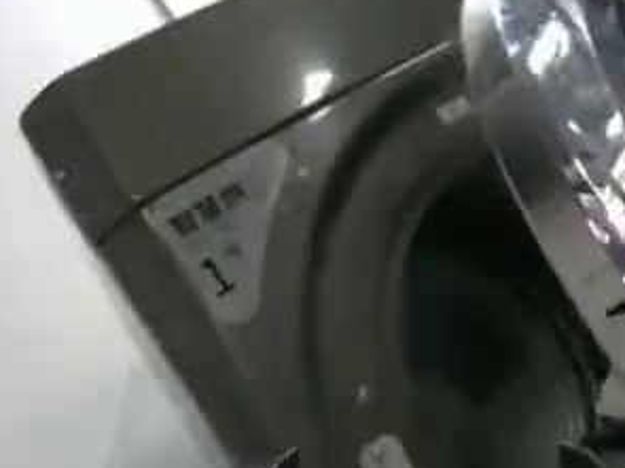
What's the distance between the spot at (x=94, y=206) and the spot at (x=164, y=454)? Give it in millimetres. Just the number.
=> 750
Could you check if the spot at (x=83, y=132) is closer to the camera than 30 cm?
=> No.
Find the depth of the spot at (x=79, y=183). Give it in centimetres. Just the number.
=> 59.4
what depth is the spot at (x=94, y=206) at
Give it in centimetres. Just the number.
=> 58.8
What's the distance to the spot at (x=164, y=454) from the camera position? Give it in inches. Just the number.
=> 47.9
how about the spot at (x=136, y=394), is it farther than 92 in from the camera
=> No.
